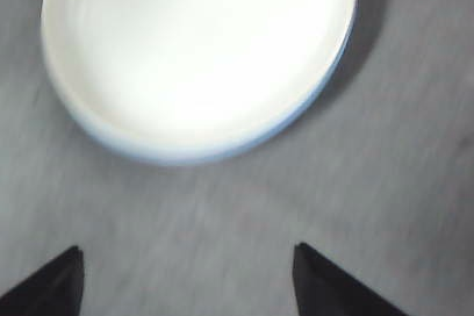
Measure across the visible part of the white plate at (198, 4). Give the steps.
True span ~ 20.2 cm
Opposite edges: (42, 11), (353, 11)
Span in pixels = 353 - 42 = 311 px
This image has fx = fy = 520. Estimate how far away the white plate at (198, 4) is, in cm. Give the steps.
Depth = focal length * true span / span in pixels = 520 * 20.2 / 311 = 33.8 cm
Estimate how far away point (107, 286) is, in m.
0.326
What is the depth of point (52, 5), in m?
0.359
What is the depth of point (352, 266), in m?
0.282
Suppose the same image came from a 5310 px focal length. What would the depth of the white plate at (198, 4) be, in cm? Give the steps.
Depth = focal length * true span / span in pixels = 5310 * 20.2 / 311 = 344.9 cm
